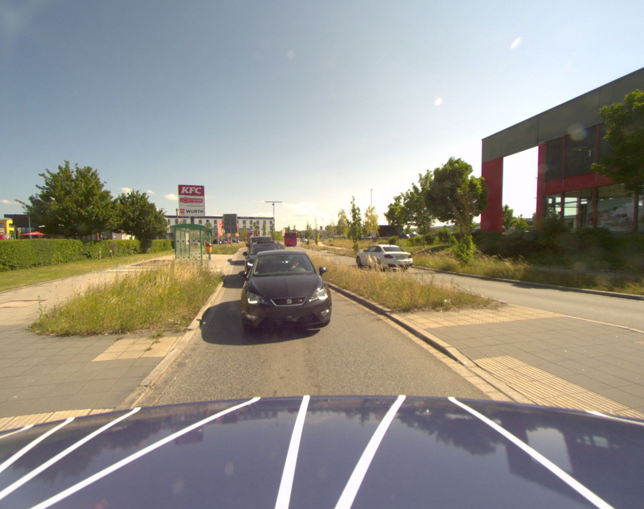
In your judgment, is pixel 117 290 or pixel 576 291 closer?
pixel 117 290

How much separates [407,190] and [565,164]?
12.3 meters

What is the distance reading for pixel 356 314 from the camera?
6.62 m

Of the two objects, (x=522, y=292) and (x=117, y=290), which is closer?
(x=117, y=290)

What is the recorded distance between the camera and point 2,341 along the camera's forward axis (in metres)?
4.51

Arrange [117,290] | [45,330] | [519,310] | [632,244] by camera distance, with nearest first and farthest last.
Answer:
[45,330] → [519,310] → [117,290] → [632,244]

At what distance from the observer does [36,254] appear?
13.6 m

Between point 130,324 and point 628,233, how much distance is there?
28.7m

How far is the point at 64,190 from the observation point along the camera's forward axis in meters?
17.8

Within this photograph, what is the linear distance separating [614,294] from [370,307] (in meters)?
7.66

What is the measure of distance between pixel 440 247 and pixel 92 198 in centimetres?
2955

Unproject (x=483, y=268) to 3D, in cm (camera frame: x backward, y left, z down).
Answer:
(-1493, -819, 74)

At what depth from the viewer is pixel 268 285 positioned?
5.32 m

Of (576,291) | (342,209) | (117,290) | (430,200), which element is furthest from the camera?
(342,209)

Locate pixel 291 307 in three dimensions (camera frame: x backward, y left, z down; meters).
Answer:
(-4.73, 0.53, 0.89)

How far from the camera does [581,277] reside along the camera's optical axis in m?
11.3

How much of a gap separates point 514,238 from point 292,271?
18591 millimetres

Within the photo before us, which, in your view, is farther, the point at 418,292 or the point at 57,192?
the point at 57,192

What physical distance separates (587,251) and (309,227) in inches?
1765

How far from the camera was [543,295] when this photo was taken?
31.1 feet

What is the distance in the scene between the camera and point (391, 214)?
115ft

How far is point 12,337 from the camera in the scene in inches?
187

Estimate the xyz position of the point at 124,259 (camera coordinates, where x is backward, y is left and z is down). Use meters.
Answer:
(-20.25, 14.77, 0.39)
